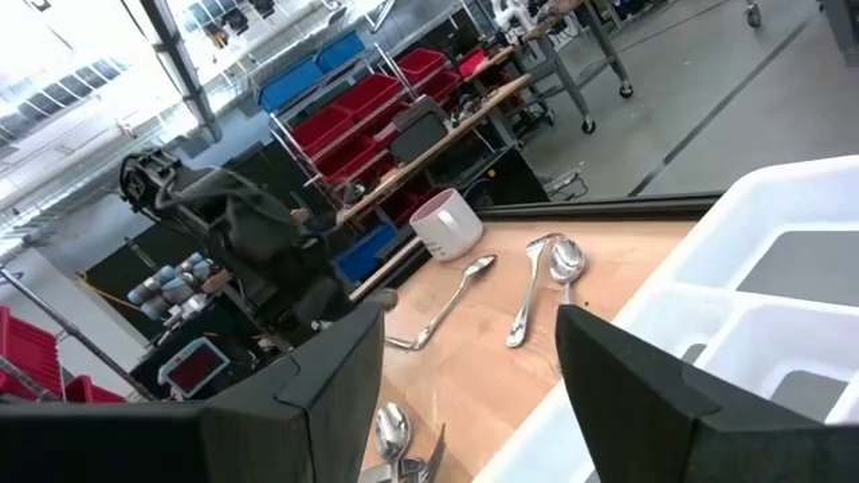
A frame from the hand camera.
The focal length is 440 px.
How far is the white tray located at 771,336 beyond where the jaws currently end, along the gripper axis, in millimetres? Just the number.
107
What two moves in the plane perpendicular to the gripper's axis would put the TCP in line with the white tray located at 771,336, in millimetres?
174 right, 74 down
